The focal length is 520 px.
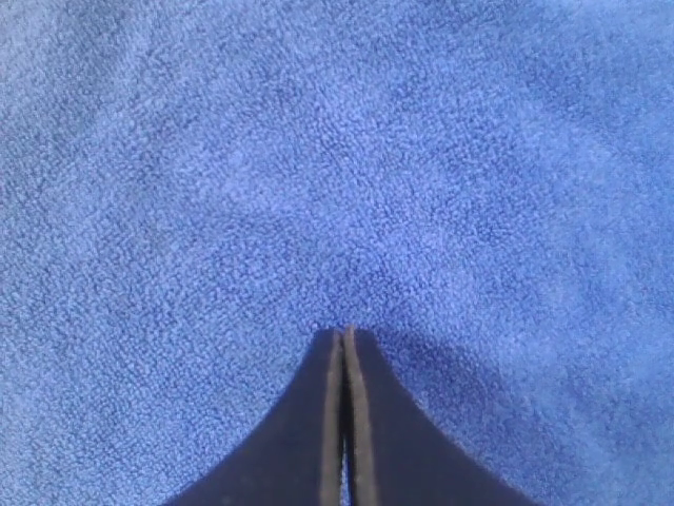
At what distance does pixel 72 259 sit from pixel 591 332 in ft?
0.391

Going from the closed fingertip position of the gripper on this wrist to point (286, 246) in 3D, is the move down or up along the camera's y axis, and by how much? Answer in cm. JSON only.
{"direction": "up", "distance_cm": 2.8}

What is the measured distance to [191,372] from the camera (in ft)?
0.386

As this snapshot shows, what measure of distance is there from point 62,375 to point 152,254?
0.033m

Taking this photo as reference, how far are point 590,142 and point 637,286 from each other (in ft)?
0.116

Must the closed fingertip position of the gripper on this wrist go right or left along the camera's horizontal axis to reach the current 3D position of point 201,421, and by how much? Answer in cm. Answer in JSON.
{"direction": "left", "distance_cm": 3.2}

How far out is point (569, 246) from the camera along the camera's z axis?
121 mm

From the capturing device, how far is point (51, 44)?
112 mm

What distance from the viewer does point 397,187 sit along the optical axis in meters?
0.118

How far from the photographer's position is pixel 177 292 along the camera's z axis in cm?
11.6

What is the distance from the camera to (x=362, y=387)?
89 mm

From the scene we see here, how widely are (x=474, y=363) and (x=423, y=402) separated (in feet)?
0.049

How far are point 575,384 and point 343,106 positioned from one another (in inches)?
3.32

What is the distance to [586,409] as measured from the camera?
0.124 m

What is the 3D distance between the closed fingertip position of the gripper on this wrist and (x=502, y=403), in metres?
0.039

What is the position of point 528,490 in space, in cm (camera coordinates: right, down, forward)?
(4.6, 6.2, 12.4)

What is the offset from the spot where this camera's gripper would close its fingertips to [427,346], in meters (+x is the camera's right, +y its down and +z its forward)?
(0.020, -0.005, 0.001)

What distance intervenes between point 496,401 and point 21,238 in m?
0.113

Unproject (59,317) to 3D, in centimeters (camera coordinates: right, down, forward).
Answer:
(-6.1, 1.9, 11.5)

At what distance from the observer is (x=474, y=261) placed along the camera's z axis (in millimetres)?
120

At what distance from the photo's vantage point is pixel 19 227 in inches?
4.47

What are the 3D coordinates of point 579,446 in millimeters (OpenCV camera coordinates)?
(58, 51, 124)
